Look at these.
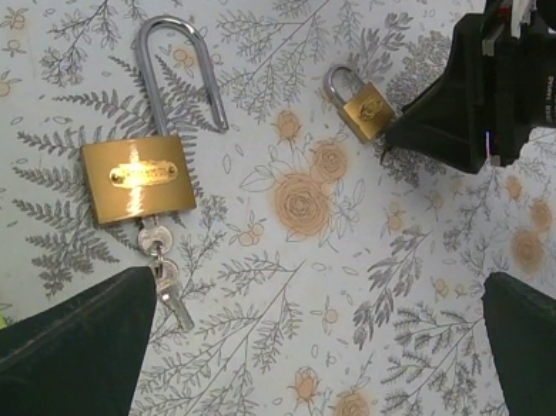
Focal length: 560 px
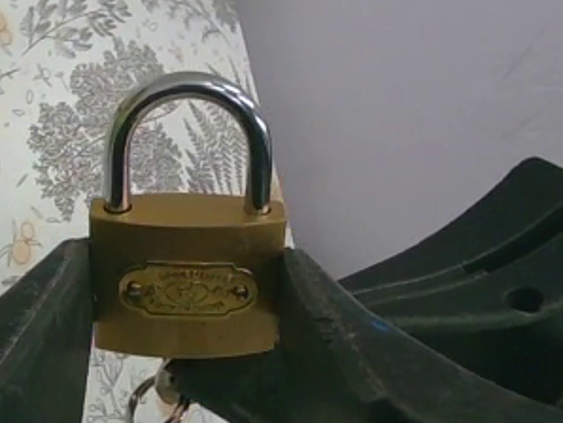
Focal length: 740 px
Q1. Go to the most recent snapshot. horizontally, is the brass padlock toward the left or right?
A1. left

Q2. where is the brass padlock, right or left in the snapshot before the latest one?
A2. right

